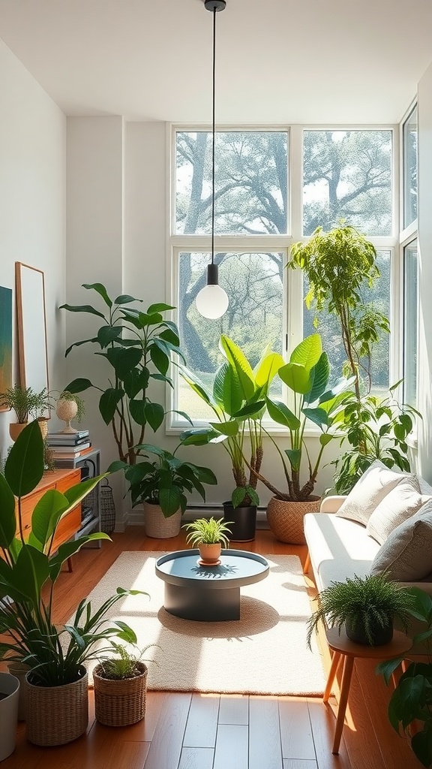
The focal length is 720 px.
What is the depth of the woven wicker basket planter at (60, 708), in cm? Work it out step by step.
Opposite edges: (29, 673), (29, 742)
Actual size ≈ 24.2 cm
Size in pixels = 742 - 673 = 69 px
Depth = focal length * actual size / size in pixels = 720 * 24.2 / 69 = 252.5 cm
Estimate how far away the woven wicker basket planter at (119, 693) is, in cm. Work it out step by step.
Opposite edges: (103, 665), (103, 725)
Actual size ≈ 22.2 cm
Size in pixels = 725 - 665 = 60 px
Depth = focal length * actual size / size in pixels = 720 * 22.2 / 60 = 266.4 cm
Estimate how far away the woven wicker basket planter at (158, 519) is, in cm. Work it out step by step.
Opposite edges: (144, 521), (181, 521)
Actual size ≈ 28.4 cm
Size in pixels = 181 - 144 = 37 px
Depth = focal length * actual size / size in pixels = 720 * 28.4 / 37 = 552.6 cm
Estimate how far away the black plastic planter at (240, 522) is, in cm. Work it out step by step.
Opposite edges: (240, 506), (240, 542)
Actual size ≈ 27.7 cm
Size in pixels = 542 - 506 = 36 px
Depth = focal length * actual size / size in pixels = 720 * 27.7 / 36 = 554.0 cm
